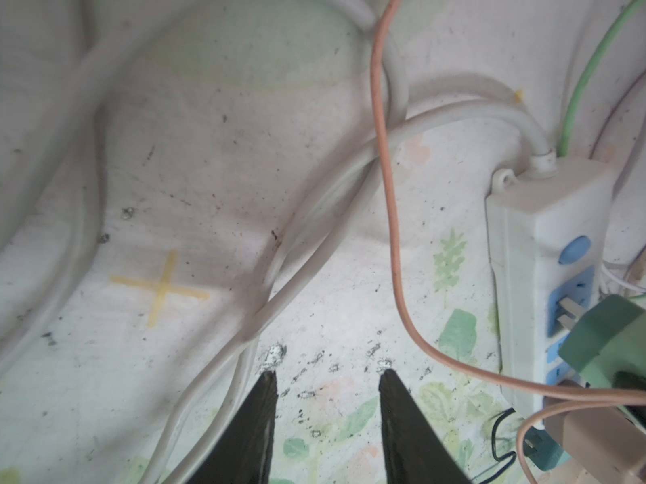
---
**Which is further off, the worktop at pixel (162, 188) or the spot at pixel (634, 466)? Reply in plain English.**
Comparing how far the worktop at pixel (162, 188) and the spot at pixel (634, 466) are from the camera, the farther is the spot at pixel (634, 466).

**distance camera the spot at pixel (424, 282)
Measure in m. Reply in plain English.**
From where the picture was taken, the spot at pixel (424, 282) is about 0.151 m away.

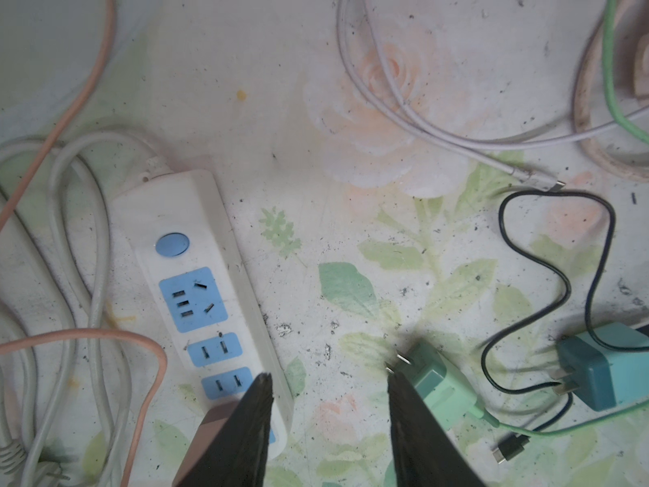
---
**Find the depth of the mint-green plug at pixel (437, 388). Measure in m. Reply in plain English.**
The mint-green plug at pixel (437, 388) lies at roughly 0.181 m from the camera.

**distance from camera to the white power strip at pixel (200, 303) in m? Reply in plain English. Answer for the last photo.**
From the lens, the white power strip at pixel (200, 303) is about 0.170 m away.

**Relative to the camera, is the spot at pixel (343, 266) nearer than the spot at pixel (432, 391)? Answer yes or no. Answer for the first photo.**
yes

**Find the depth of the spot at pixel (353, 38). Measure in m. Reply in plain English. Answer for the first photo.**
The range from the camera to the spot at pixel (353, 38) is 0.096 m.

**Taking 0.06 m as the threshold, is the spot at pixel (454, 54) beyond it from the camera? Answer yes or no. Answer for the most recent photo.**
yes

